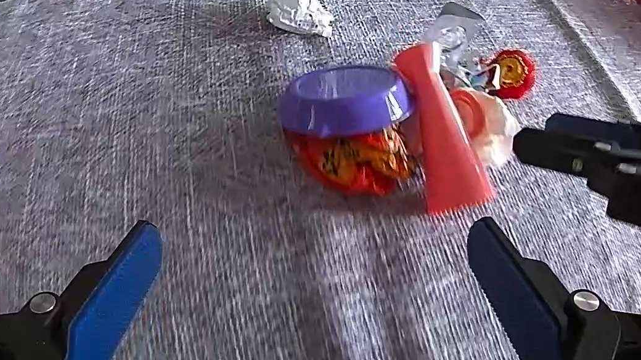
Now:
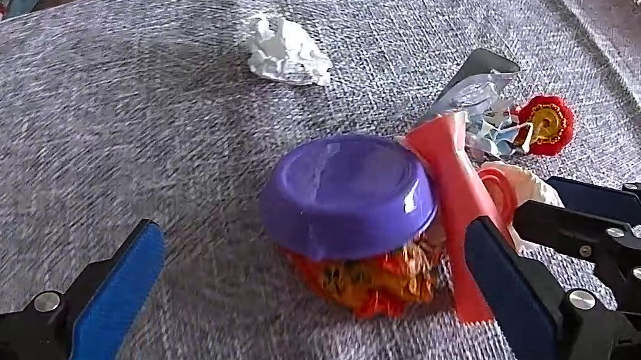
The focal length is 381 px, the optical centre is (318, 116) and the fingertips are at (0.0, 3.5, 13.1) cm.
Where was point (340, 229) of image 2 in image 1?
[336, 113]
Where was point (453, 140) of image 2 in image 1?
[428, 60]
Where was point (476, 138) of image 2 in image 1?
[449, 68]
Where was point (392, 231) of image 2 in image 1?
[376, 117]
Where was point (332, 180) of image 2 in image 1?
[331, 85]
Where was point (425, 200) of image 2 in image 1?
[402, 101]
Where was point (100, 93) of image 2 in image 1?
[143, 39]
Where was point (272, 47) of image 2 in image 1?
[287, 1]
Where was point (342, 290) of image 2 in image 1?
[337, 167]
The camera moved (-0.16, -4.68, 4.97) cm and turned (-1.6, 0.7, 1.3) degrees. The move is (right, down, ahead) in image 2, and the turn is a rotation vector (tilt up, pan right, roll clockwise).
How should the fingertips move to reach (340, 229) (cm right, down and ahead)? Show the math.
Same point in image 1: (336, 113)
Lens distortion: small
Corrected for the turn = (336, 113) rotated by (1.6, -0.7, -1.3) degrees = (331, 102)
Disparity in y = 102 − 229 = -127 px
Pixels from centre = 102 − 116 = -14 px
Depth = (focal length × move down − pixels from centre × move ahead) ÷ disparity = (381 × (-4.68) − (-14) × 4.97) ÷ (-127) = (-1783.08 − (-69.58)) ÷ (-127) = -1713.5 ÷ (-127) = 13.5 cm
Right of the camera = (x − centre x) × depth ÷ focal length = (340 − 318) × 13.5 ÷ 381 = 0.8 cm
Down from the camera = (y − centre y) × depth ÷ focal length = (229 − 116) × 13.5 ÷ 381 = 4.0 cm
Offset = (right, down, depth) − fingertips = (0.8, 4.0, 13.5) − (0.0, 3.5, 13.1) = (0.8, 0.5, 0.4) cm
Between the fingers? yes
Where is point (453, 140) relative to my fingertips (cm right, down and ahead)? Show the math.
Same point in image 1: (428, 60)
Lens distortion: small
Corrected for the turn = (428, 60) rotated by (1.6, -0.7, -1.3) degrees = (422, 47)
Disparity in y = 47 − 140 = -93 px
Pixels from centre = 47 − 116 = -69 px
Depth = (focal length × move down − pixels from centre × move ahead) ÷ disparity = (381 × (-4.68) − (-69) × 4.97) ÷ (-93) = (-1783.08 − (-342.93)) ÷ (-93) = -1440.15 ÷ (-93) = 15.5 cm
Right of the camera ≈ 5.8 cm
Down from the camera ≈ 1.0 cm
Offset = (right, down, depth) − fingertips = (5.8, 1.0, 15.5) − (0.0, 3.5, 13.1) = (5.8, -2.5, 2.4) cm
Between the fingers? no
